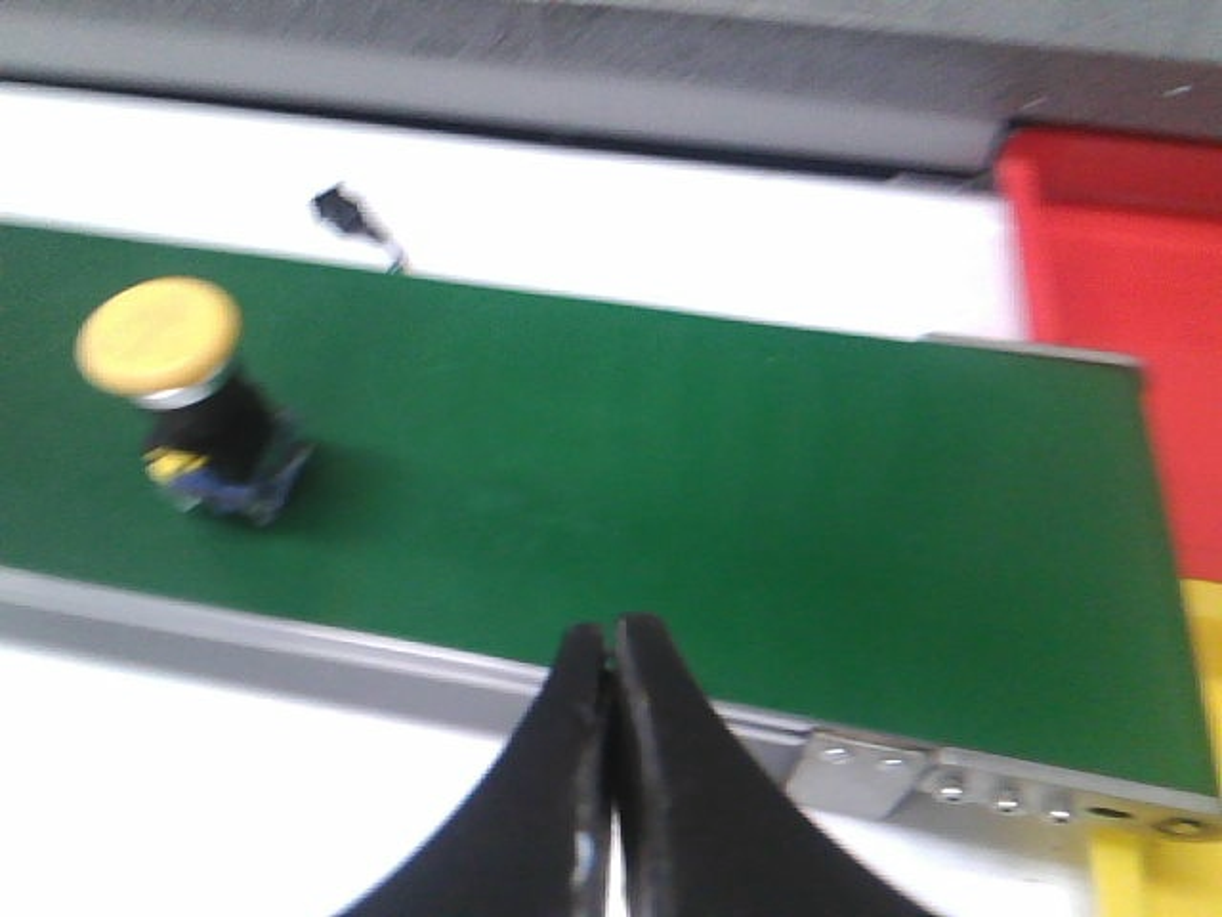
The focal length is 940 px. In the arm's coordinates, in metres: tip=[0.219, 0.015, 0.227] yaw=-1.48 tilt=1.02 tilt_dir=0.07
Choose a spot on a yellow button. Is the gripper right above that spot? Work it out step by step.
Yellow button: pixel (191, 392)
Spot straight below the gripper: below the image
Offset right in the image ≈ -0.108 m
Offset up in the image ≈ 0.113 m
Image right, in the arm's axes = (cos(yaw), sin(yaw)) = (cos(-1.48), sin(-1.48)) = (0.091, -0.996)
Image up, in the arm's axes = (-sin(yaw), cos(yaw)) = (0.996, 0.091)
Move = offset right * image right + offset up * image up = -0.108 * (0.091, -0.996) + 0.113 * (0.996, 0.091) = (0.103, 0.118) m
Goal = tip + move = (0.219, 0.015) + (0.103, 0.118) = (0.322, 0.133) m
Length of the move = sqrt(0.103^2 + 0.118^2) = 0.157 m
Lined up (within 0.02 m)? 0.157 >= 0.02, so no
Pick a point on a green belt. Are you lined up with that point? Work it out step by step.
Green belt: pixel (766, 476)
Spot straight below the gripper: below the image
Offset right in the image ≈ 0.052 m
Offset up in the image ≈ 0.130 m
Image right, in the arm's axes = (cos(yaw), sin(yaw)) = (cos(-1.48), sin(-1.48)) = (0.091, -0.996)
Image up, in the arm's axes = (-sin(yaw), cos(yaw)) = (0.996, 0.091)
Move = offset right * image right + offset up * image up = 0.052 * (0.091, -0.996) + 0.130 * (0.996, 0.091) = (0.134, -0.040) m
Goal = tip + move = (0.219, 0.015) + (0.134, -0.040) = (0.353, -0.025) m
Length of the move = sqrt(0.134^2 + (-0.040)^2) = 0.140 m
Lined up (within 0.02 m)? 0.140 >= 0.02, so no
